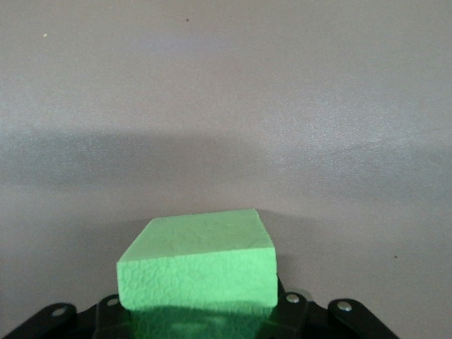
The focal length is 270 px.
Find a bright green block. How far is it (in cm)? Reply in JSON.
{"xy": [209, 260], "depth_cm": 10.5}
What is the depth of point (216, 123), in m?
0.158
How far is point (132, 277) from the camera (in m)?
0.101
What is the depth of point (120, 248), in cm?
16.4
